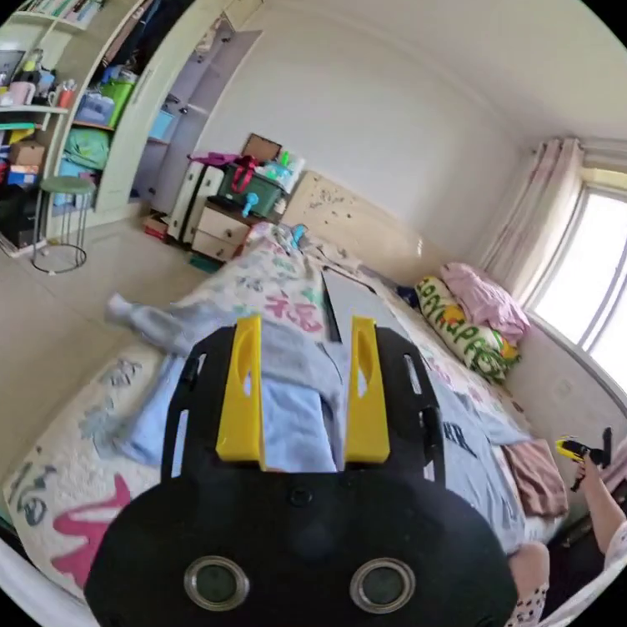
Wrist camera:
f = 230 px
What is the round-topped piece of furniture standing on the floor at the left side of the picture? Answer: It is a stool with a green seat and metal legs.
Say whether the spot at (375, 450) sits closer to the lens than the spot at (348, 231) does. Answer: yep
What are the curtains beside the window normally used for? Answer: They are normally used to block light and give privacy.
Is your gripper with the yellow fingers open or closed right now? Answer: My gripper is open, with a gap between its two yellow fingers.
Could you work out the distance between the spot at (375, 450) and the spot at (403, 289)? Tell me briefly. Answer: About 2.67 m.
